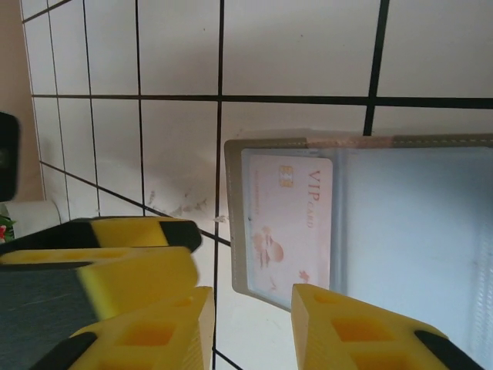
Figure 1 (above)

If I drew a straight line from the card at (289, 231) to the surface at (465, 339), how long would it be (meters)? The actual distance between the card at (289, 231) and the surface at (465, 339) is close to 0.088 meters.
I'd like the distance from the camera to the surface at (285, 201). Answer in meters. Looking through the camera, the surface at (285, 201) is about 0.168 meters away.
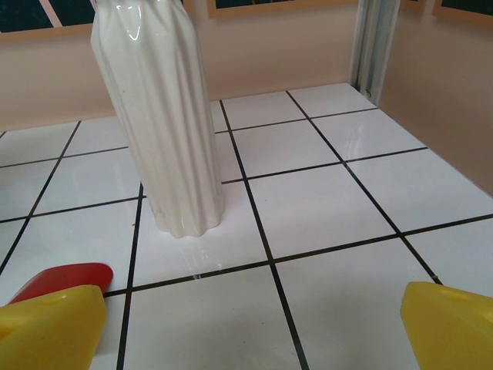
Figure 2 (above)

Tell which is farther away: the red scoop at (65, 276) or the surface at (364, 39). Comparing how far the red scoop at (65, 276) and the surface at (364, 39) are from the camera, the farther is the surface at (364, 39).
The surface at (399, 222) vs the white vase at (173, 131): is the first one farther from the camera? Yes.
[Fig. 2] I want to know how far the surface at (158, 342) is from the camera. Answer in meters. The range from the camera to the surface at (158, 342) is 0.178 meters.
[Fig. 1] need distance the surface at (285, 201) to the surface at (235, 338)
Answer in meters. The straight-line distance between the surface at (285, 201) and the surface at (235, 338) is 0.127 meters.
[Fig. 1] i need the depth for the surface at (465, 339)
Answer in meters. The photo places the surface at (465, 339) at a depth of 0.120 meters.
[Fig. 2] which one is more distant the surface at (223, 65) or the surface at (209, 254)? Depth comparison of the surface at (223, 65) and the surface at (209, 254): the farther is the surface at (223, 65).
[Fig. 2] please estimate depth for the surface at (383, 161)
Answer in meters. Judging by eye, the surface at (383, 161) is 0.301 meters from the camera.
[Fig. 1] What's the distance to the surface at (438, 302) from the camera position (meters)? The surface at (438, 302) has a depth from the camera of 0.124 meters.
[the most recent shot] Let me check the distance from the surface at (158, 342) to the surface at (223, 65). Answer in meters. The distance from the surface at (158, 342) to the surface at (223, 65) is 0.393 meters.
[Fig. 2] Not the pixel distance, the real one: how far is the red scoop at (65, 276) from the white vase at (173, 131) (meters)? The distance separating the red scoop at (65, 276) and the white vase at (173, 131) is roughly 0.127 meters.
